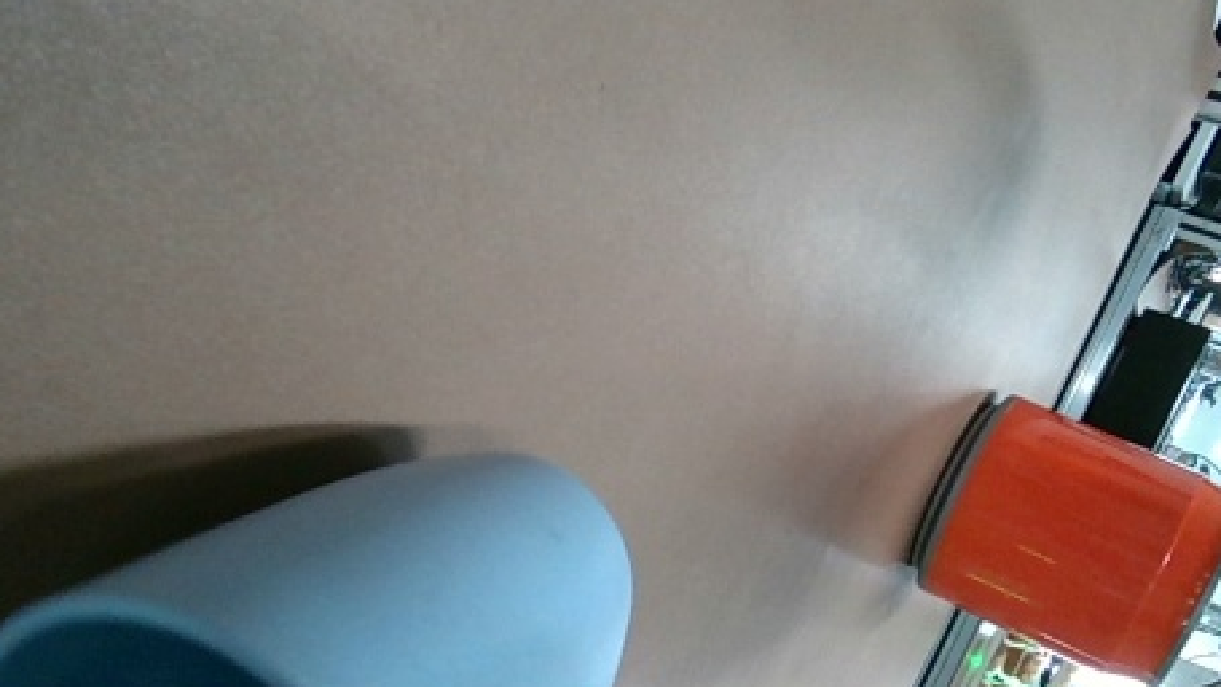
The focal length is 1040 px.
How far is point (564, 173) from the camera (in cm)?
22.0
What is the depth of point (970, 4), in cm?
39.6
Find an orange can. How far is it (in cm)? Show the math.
Pixel: (1080, 532)
Edges: (1028, 637), (1119, 442)
Apparent span = sqrt((1119 - 1028)^2 + (637 - 442)^2) = 215 px
True span ≈ 16.6 cm
Depth = focal length * true span / apparent span = 1040 * 16.6 / 215 = 80.3 cm
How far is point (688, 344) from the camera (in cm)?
31.3
